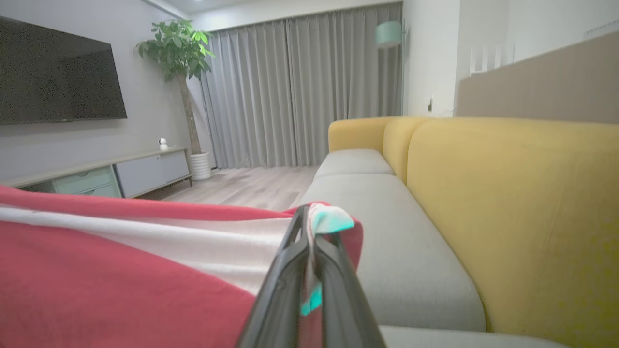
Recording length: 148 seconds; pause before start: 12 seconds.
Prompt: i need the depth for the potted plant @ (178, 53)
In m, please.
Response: 2.77m

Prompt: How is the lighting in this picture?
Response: Bright and fairly even.

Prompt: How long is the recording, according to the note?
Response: The recording is 148 seconds long.

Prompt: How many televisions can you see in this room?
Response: There is one television.

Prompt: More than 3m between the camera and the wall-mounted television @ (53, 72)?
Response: no

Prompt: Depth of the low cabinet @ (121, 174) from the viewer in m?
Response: 2.04m

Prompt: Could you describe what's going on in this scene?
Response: A dark gripper is holding a piece of red and white fabric in a living room. A sofa with a seat and backrest in different colours runs along the right, while a screen, a low cabinet and a tall plant are on the left. Long curtains cover the far wall.

